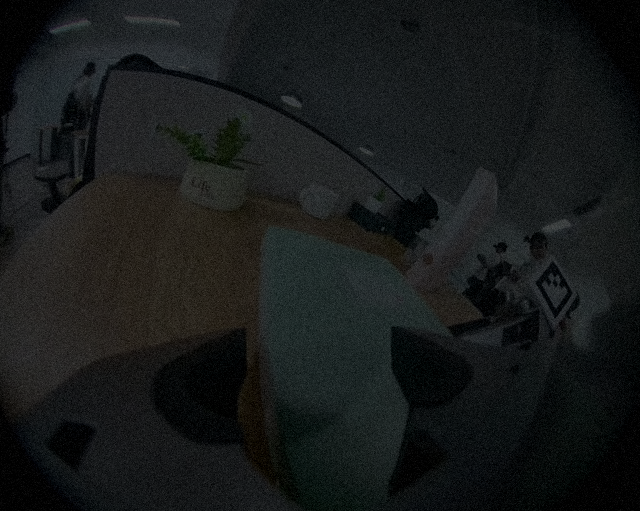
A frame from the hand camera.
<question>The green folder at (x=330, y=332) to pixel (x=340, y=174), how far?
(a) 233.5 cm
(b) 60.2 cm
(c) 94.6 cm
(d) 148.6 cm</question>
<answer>(b)</answer>
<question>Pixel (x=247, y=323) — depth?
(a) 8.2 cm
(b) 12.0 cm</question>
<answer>(b)</answer>
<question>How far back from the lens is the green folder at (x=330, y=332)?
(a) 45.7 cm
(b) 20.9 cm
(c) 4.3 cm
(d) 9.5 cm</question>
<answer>(d)</answer>
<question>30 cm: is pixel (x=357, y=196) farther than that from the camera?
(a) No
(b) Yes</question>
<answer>(b)</answer>
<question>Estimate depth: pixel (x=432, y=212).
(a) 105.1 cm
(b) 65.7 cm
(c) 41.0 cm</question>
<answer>(a)</answer>
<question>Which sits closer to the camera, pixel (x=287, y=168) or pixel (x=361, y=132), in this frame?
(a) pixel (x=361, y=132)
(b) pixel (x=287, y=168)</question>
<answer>(b)</answer>
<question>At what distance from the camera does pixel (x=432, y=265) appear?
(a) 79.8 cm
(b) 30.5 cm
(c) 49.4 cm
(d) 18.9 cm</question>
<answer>(b)</answer>
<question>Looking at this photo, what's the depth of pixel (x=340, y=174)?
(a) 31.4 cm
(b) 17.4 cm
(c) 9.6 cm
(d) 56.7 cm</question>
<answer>(d)</answer>
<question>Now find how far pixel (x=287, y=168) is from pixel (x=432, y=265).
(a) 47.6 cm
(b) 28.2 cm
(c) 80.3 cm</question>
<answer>(a)</answer>
